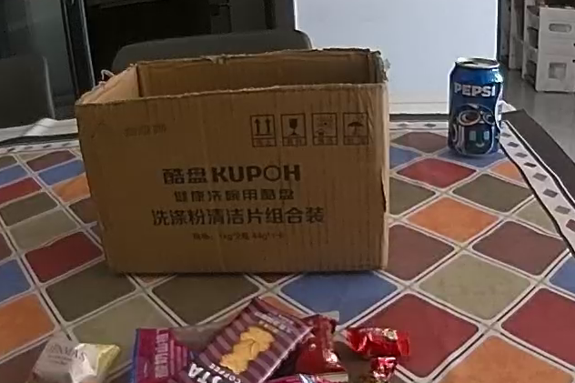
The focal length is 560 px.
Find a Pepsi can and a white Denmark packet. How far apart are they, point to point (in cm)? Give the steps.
Pepsi can: at (474, 109), depth ≈ 60.7 cm
White Denmark packet: at (73, 366), depth ≈ 31.1 cm
Difference in the image plane ≈ 38.5 cm
Depth difference = 60.7 − 31.1 = 29.6 cm
Total distance = √(difference in the image plane² + depth difference²) = √(38.5² + 29.6²) = 48.6 cm
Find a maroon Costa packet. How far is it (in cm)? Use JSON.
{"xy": [234, 362], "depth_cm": 30.8}
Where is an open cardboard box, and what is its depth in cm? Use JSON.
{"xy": [240, 164], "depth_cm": 38.8}
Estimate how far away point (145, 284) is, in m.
0.434
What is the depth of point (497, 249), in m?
0.457
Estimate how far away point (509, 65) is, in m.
3.824
